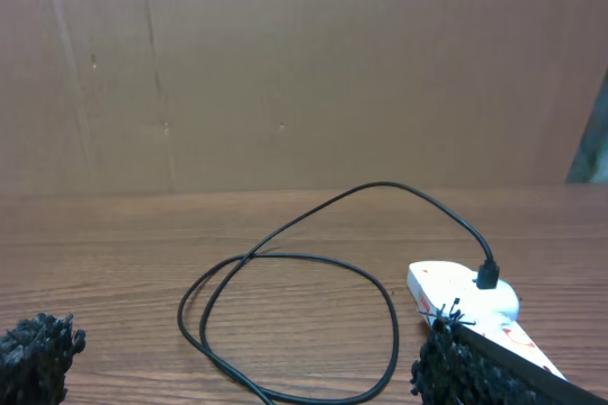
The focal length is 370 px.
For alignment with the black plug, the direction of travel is right.
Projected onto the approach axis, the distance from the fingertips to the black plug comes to 6.5in.
